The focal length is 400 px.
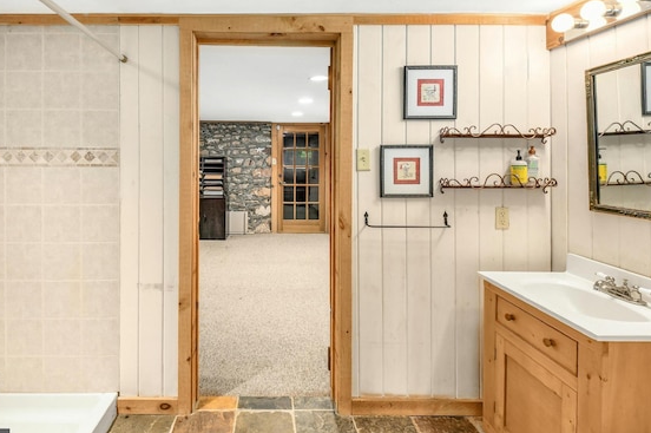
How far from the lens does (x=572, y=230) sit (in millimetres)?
2135

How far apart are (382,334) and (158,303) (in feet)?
4.04

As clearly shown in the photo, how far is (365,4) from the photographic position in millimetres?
2002

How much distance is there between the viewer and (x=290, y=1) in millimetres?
1963

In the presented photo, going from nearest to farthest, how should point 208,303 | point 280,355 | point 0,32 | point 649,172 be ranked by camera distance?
1. point 649,172
2. point 0,32
3. point 280,355
4. point 208,303

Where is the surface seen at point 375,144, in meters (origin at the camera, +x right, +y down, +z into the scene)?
(0.27, -0.39, 2.18)

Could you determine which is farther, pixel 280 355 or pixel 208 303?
pixel 208 303

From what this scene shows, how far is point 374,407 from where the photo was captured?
2.23 metres

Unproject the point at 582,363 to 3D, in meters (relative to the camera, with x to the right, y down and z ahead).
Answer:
(0.86, 0.49, 1.42)

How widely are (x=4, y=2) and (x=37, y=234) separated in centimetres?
117

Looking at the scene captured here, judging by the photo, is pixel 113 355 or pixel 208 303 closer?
pixel 113 355

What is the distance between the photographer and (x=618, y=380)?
1348 millimetres

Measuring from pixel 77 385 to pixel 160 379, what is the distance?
0.45 m

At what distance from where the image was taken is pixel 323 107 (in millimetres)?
6051

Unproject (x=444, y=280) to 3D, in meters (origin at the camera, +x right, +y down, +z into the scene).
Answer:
(0.65, 0.35, 2.25)

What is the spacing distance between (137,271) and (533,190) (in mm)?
2199

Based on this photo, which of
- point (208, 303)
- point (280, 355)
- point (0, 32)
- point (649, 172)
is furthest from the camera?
point (208, 303)

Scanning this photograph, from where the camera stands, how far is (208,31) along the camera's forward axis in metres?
2.08

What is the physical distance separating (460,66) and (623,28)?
69 centimetres

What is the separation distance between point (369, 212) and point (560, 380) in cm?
110

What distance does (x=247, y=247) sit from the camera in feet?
21.7

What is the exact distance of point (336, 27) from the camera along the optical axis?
6.92 ft

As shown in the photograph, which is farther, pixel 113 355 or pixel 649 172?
pixel 113 355
